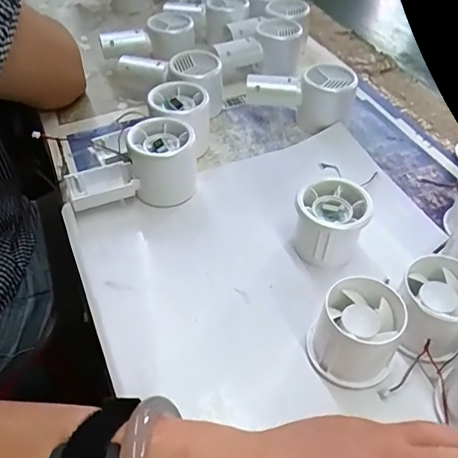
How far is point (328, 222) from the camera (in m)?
0.352
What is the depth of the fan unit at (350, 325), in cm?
31.4
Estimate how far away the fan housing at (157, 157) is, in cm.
42.3
